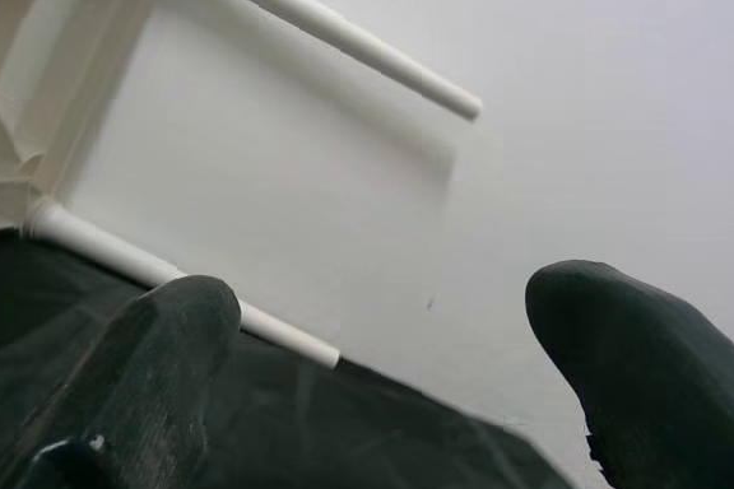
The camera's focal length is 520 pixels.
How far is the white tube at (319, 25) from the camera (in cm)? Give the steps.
Real span ~ 3.1 cm
Opposite edges: (314, 36), (328, 9)
Span in pixels = sqrt((328 - 314)**2 + (36 - 9)**2) = 30 px
Distance = focal length * real span / span in pixels = 520 * 3.1 / 30 = 53.7 cm
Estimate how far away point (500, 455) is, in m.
0.629
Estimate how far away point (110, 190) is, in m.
0.613
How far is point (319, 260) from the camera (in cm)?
65.6
